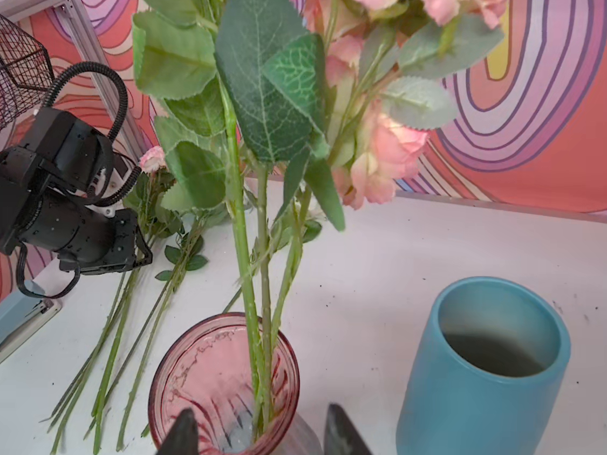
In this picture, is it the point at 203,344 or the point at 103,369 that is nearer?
the point at 203,344

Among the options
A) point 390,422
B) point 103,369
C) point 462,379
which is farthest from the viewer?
point 103,369

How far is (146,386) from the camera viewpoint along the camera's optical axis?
46.3cm

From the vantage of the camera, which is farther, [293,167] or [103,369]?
[103,369]

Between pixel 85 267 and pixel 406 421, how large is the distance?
0.373 metres

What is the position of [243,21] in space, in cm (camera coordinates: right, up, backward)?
(-2.3, 7.0, -12.9)

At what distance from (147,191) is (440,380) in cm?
57.7

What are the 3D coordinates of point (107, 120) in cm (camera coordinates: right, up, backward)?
(-46.2, 23.5, -79.2)

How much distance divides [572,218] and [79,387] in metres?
0.745

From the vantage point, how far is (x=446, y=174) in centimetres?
65.5

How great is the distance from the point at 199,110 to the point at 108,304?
0.513 m

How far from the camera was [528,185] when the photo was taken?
0.615m

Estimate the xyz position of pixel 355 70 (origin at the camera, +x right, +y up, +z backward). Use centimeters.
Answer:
(2.1, 6.3, -15.8)

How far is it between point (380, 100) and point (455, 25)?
0.035 meters

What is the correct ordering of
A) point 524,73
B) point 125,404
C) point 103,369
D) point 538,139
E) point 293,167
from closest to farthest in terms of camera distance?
point 293,167
point 125,404
point 103,369
point 524,73
point 538,139

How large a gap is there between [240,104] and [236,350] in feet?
0.627

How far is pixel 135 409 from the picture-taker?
444mm

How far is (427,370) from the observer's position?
0.259m

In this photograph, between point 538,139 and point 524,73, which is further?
point 538,139

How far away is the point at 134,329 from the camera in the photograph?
529 mm

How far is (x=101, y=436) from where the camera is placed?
1.392 feet

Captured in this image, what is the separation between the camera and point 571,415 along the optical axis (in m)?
0.401

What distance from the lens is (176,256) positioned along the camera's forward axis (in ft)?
1.972
